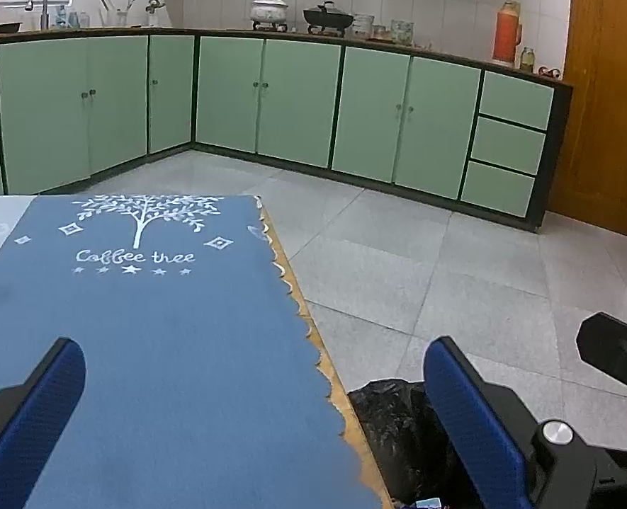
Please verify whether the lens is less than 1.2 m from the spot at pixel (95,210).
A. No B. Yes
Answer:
B. Yes
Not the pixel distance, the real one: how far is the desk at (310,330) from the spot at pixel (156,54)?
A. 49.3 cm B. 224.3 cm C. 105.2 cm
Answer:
B. 224.3 cm
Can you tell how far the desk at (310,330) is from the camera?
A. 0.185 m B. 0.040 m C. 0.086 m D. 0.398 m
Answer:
D. 0.398 m
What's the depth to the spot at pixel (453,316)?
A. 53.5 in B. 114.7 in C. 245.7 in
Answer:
A. 53.5 in
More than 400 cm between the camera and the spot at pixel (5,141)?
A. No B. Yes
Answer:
A. No
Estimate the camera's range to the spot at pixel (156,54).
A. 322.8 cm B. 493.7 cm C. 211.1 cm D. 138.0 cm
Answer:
C. 211.1 cm
